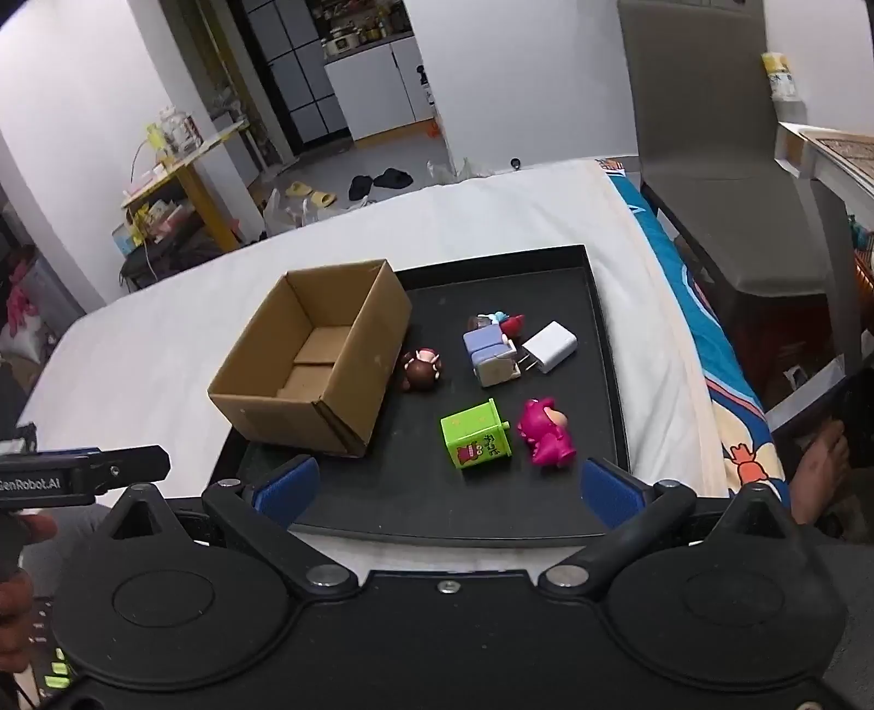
To drag the cardboard box located at (305, 376) toward the centre of the photo, which way should it be pulled, left or right?
Answer:
right
Which one is the better candidate to cover up the other by being placed over it, the brown-haired figurine or the cardboard box located at (305, 376)?
Answer:
the cardboard box
